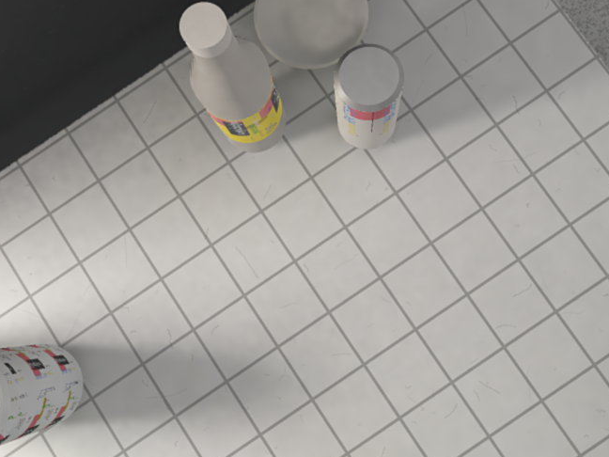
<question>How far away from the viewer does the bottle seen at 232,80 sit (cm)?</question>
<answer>Estimated at 51.0 cm.</answer>
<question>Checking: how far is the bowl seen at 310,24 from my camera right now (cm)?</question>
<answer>Approximately 68.4 cm.</answer>
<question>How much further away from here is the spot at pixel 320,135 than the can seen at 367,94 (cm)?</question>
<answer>13.6 cm, approximately.</answer>
